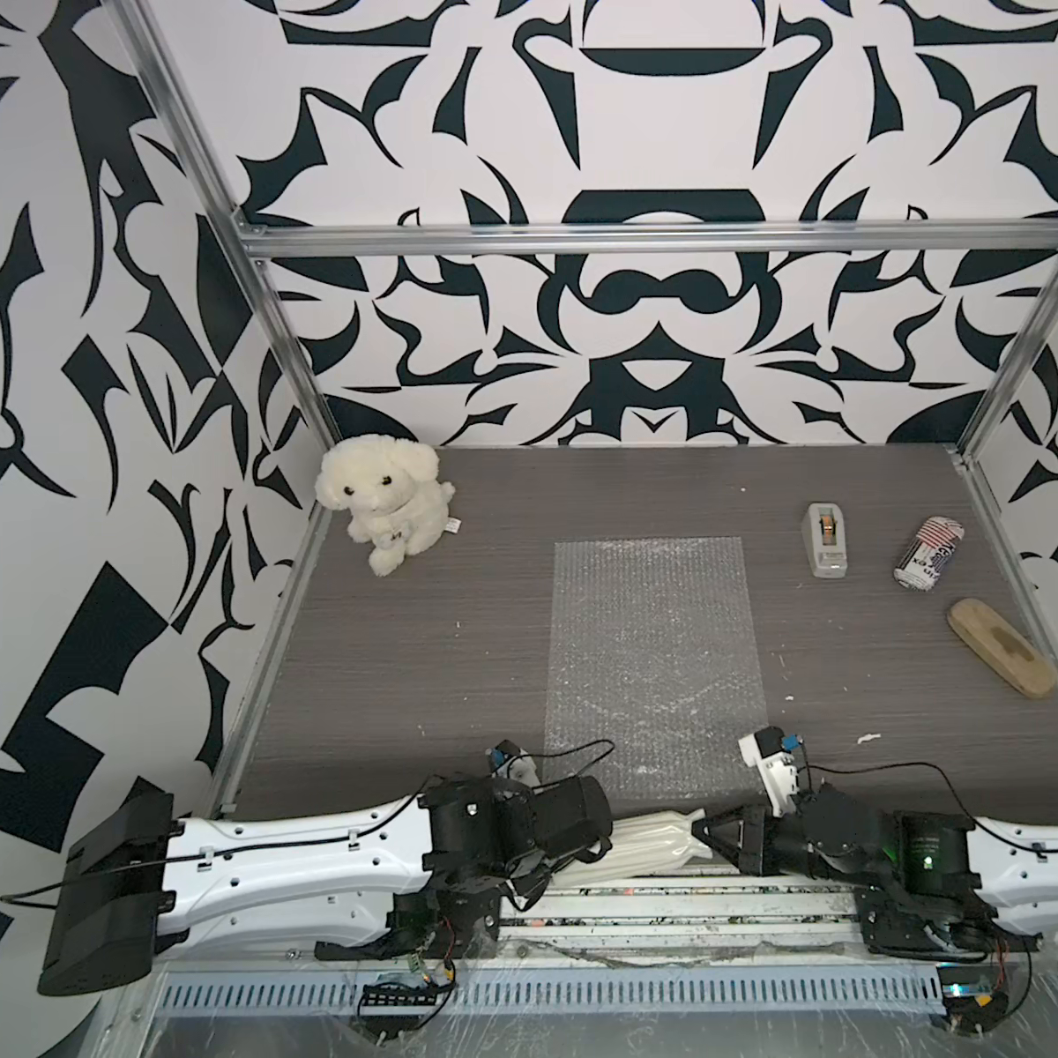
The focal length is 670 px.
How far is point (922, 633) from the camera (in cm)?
99.9
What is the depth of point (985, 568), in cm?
108.9
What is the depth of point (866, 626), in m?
0.999
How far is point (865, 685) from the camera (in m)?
0.948
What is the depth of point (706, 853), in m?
0.739
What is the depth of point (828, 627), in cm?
100.3
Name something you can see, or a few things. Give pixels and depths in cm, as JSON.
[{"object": "white plush dog toy", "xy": [401, 505], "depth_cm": 98.9}, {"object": "grey tape dispenser", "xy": [826, 526], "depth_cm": 105.5}]
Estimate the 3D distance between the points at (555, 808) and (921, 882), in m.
0.336
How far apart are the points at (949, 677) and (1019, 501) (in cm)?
38.9
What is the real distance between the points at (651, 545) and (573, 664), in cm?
23.6
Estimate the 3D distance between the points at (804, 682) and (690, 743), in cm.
19.5
